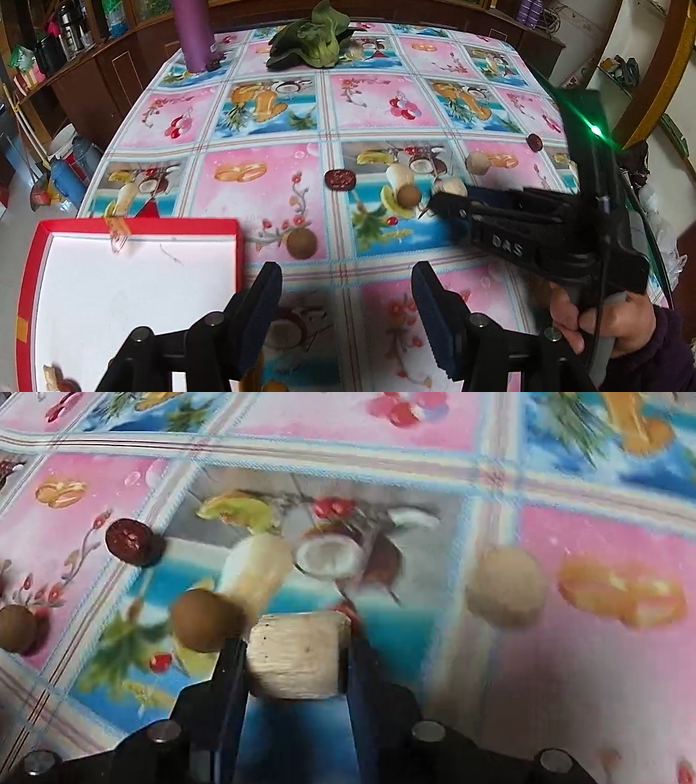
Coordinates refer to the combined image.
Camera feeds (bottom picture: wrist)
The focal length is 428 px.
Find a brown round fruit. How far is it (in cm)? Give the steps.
Location: (205, 618)
Opposite edges: (192, 650), (219, 594)
Apparent size = sqrt((219 - 192)^2 + (650 - 594)^2) = 62 px
Physical size ≈ 2.2 cm
Distance from the camera = focal length * physical size / apparent size = 428 * 2.2 / 62 = 15.2 cm
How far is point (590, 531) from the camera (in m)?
0.133
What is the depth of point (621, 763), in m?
0.085
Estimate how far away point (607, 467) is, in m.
0.147
